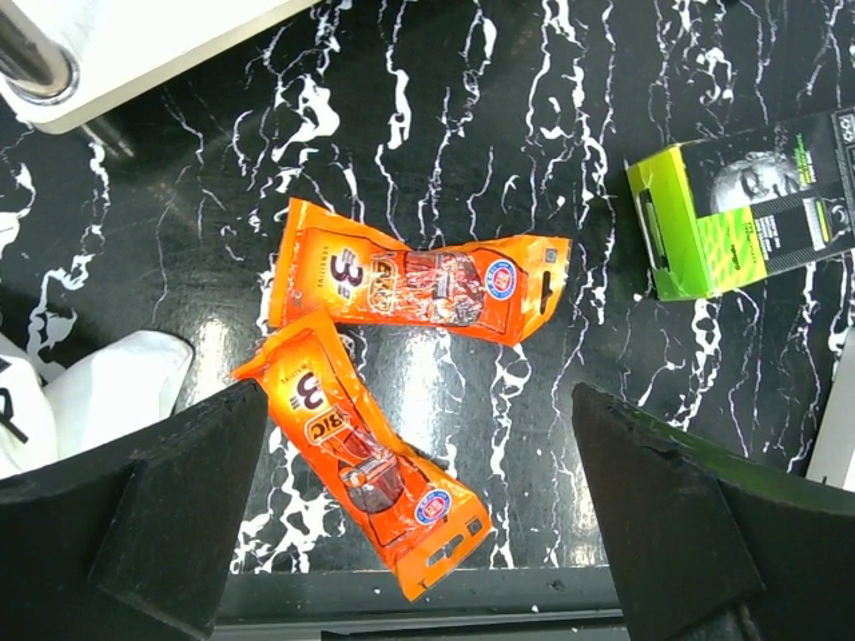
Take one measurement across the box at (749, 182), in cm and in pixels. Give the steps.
True size ≈ 9.4 cm
Opposite edges: (739, 133), (770, 274)
Size in the image = sqrt((770 - 739)^2 + (274 - 133)^2) = 144 px
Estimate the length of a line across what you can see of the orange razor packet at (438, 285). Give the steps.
True size ≈ 17.9 cm
Opposite edges: (277, 262), (558, 302)
Size in the image = sqrt((558 - 277)^2 + (302 - 262)^2) = 284 px
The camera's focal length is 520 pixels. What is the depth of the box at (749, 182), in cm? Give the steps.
Depth = focal length * true size / size in the image = 520 * 9.4 / 144 = 33.9 cm
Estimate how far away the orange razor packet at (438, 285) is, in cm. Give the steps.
Depth = focal length * true size / size in the image = 520 * 17.9 / 284 = 32.8 cm
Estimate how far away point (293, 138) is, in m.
0.324
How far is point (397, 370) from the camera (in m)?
0.339
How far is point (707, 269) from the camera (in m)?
0.328
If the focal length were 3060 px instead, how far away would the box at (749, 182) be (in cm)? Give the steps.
Depth = focal length * true size / size in the image = 3060 * 9.4 / 144 = 199.8 cm
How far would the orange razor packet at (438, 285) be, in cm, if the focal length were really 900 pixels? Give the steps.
Depth = focal length * true size / size in the image = 900 * 17.9 / 284 = 56.7 cm
